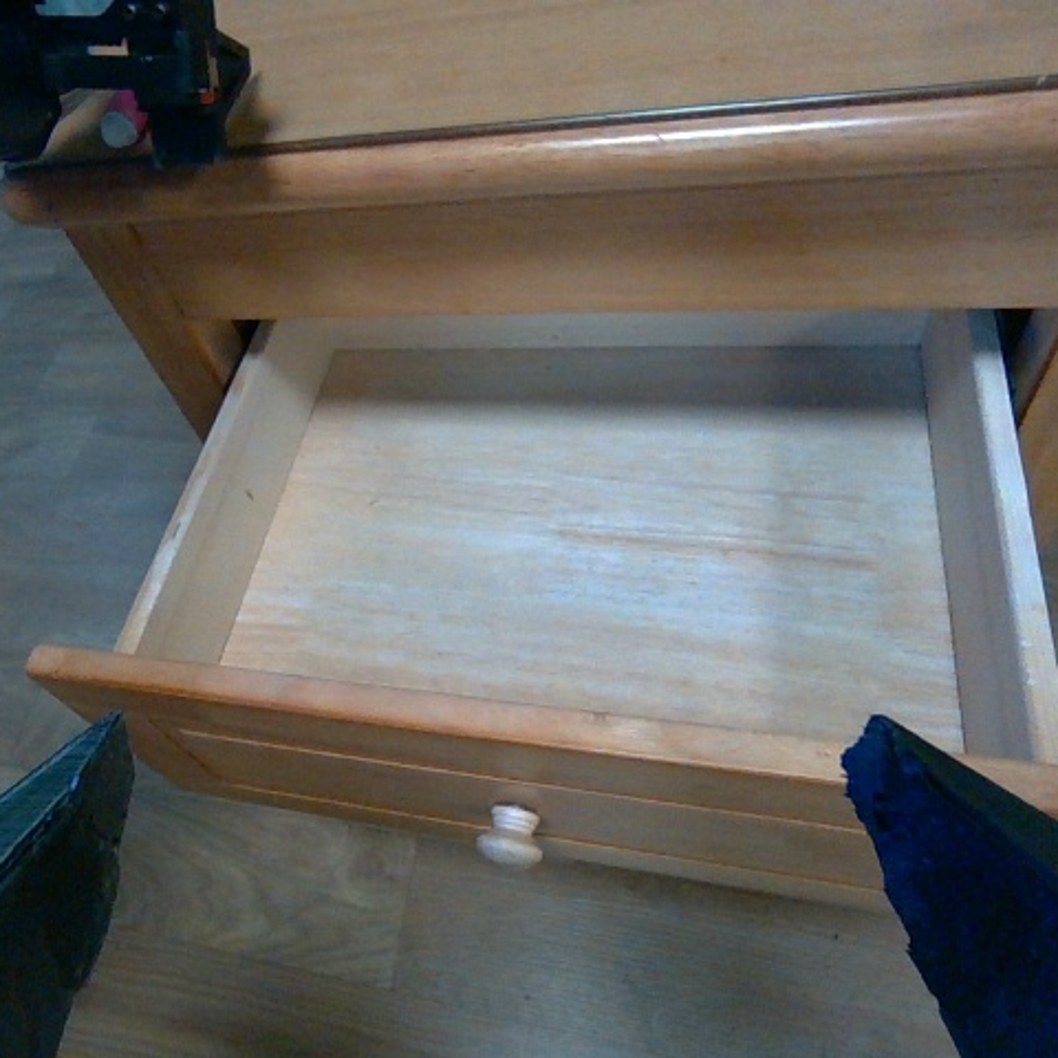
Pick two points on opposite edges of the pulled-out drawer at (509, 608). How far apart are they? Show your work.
Physical size ≈ 34.5 cm
Opposite edges: (135, 608), (1043, 608)
Size in the image = 1043 − 135 = 908 px
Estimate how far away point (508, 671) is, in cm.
40.5
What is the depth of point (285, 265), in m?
0.39
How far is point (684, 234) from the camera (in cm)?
33.1
